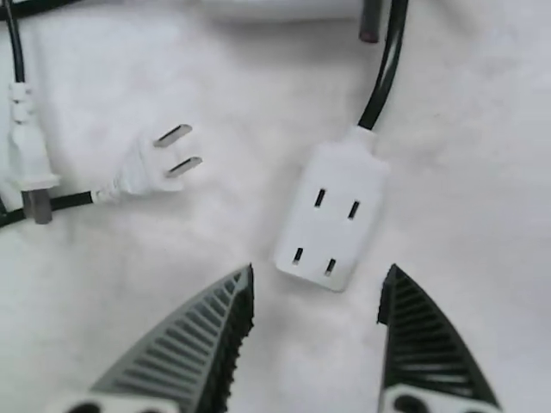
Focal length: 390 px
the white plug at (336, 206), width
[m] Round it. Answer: 0.03 m
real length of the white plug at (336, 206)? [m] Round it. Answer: 0.06 m
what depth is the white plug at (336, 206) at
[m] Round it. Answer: 0.14 m
